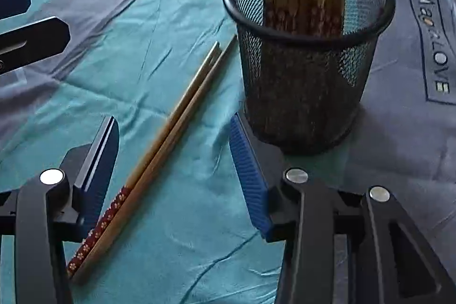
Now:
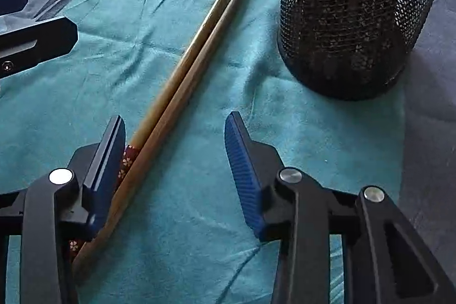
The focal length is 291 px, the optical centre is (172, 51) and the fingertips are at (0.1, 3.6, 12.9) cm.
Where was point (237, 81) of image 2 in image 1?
[209, 139]
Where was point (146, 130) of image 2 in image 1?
[137, 174]
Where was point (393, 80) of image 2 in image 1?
[338, 139]
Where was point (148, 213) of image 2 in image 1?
[136, 234]
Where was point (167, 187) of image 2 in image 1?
[151, 216]
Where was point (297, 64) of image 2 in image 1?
[255, 128]
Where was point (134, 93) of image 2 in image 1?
[130, 146]
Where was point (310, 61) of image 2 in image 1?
[264, 126]
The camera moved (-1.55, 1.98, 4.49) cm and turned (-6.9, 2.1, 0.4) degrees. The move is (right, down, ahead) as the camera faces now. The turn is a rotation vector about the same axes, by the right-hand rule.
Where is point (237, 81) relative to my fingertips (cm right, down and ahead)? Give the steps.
Same point in image 1: (209, 139)
Lens distortion: small
With the camera's turn undone = (209, 139) rotated by (6.9, -2.1, -0.4) degrees = (198, 101)
Disparity in x = 198 - 237 = -39 px
Pixels from centre = 198 - 172 = 26 px
Depth = (focal length * move right - pixels from centre * move ahead) / disparity = (291 * (-1.55) - 26 * 4.49) / (-39) = (-451.05 - 116.74) / (-39) = -567.79 / (-39) = 14.6 cm
Right of the camera = (x - centre x) * depth / focal length = (237 - 172) * 14.6 / 291 = 3.3 cm
Down from the camera = (y - centre y) * depth / focal length = (81 - 51) * 14.6 / 291 = 1.5 cm
Offset = (right, down, depth) - fingertips = (3.3, 1.5, 14.6) - (0.1, 3.6, 12.9) = (3.2, -2.1, 1.7) cm
Is that point where the fingertips would close? no
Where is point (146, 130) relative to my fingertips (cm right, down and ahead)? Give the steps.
Same point in image 1: (137, 174)
Lens distortion: too large to triangulate
Estimated depth ≈ 13.1 cm
Right of the camera = (x - centre x) * depth / focal length = (146 - 172) * 13.1 / 291 = -1.2 cm
Down from the camera = (y - centre y) * depth / focal length = (130 - 51) * 13.1 / 291 = 3.6 cm
Offset = (right, down, depth) - fingertips = (-1.2, 3.6, 13.1) - (0.1, 3.6, 12.9) = (-1.3, 0.0, 0.2) cm
Is that point where the fingertips would close? yes
